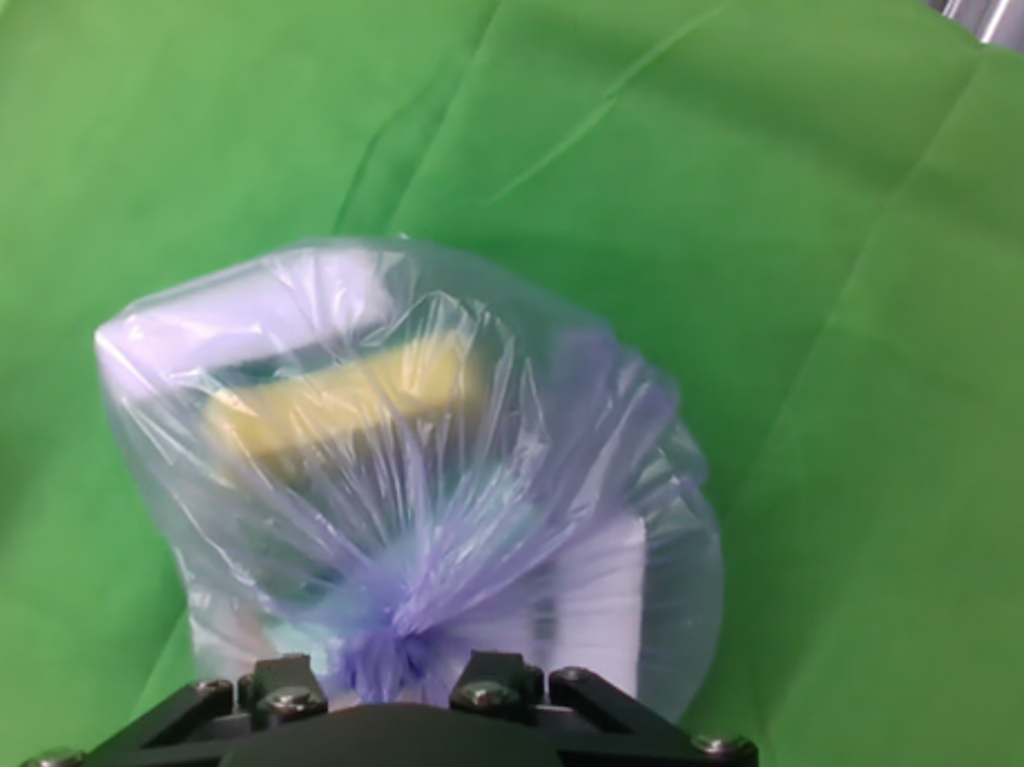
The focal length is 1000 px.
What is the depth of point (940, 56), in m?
0.42
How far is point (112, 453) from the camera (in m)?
0.42
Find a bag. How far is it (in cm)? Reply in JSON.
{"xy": [411, 449], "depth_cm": 32.0}
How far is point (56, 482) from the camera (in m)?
0.42
